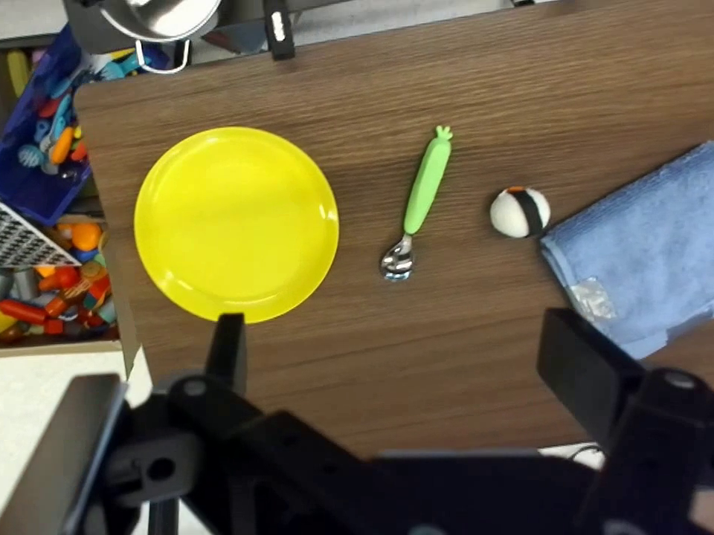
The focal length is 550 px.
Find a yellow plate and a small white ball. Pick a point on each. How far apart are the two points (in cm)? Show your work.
Yellow plate: at (236, 222), depth ≈ 51.4 cm
Small white ball: at (520, 212), depth ≈ 47.9 cm
Offset across the image ≈ 25.4 cm
Depth offset = 51.4 − 47.9 = 3.5 cm
Straight-line distance = √(offset across the image² + depth offset²) = √(25.4² + 3.5²) = 25.6 cm
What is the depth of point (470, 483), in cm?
8.5
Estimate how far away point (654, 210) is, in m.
0.484
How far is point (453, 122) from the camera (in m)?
0.479
